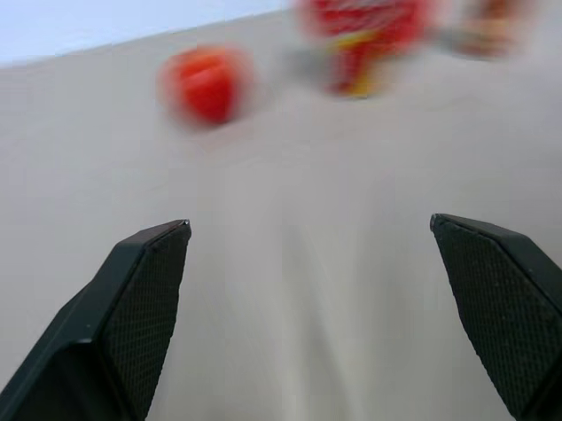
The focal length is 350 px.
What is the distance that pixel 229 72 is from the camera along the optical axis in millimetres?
294

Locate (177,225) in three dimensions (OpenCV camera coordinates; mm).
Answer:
(-28, 4, 96)

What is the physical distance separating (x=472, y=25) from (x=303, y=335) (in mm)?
365

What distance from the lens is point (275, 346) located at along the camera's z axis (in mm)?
174

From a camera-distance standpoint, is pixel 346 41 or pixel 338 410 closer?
pixel 338 410

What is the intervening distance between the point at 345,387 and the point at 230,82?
0.246 m

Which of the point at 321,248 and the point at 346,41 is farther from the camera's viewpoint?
the point at 346,41

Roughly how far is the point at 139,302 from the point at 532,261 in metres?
0.078

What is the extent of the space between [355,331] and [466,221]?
103 millimetres

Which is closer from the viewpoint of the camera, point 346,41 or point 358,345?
point 358,345

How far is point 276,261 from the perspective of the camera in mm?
211

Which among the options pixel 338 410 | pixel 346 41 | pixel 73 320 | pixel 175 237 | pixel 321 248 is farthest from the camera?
pixel 346 41

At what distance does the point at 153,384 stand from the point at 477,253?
0.254ft

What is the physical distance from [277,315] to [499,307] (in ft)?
0.422

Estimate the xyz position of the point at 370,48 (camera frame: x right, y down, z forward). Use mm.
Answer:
(77, -141, 302)

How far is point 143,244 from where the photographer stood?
7.5cm

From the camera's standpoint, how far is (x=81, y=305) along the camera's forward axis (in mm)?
61

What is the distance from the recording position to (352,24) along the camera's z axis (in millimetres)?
293

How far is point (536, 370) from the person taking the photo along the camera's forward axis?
2.43 inches

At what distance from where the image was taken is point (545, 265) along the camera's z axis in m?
0.067

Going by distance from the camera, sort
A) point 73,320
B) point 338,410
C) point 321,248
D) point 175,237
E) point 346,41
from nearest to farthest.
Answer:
point 73,320, point 175,237, point 338,410, point 321,248, point 346,41

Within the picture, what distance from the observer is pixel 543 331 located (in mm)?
60

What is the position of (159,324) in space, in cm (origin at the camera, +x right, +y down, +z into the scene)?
(-2.7, 2.5, 7.7)
